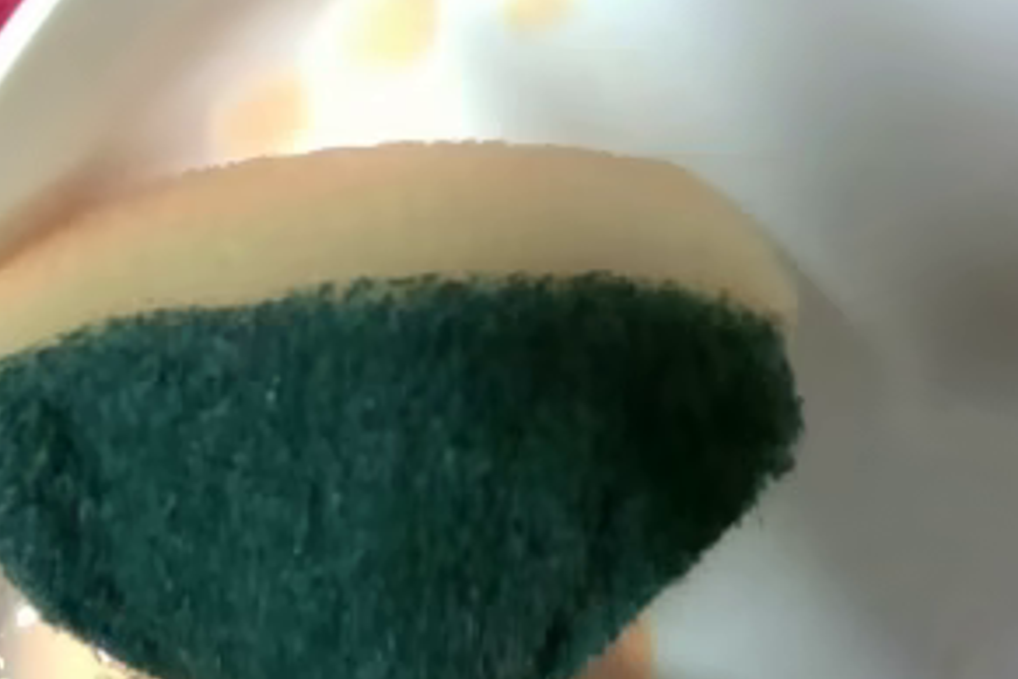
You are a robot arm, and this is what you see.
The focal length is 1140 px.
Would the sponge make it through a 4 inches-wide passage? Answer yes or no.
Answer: Yes.
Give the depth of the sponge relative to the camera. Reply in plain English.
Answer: I'd estimate 2.8 inches.
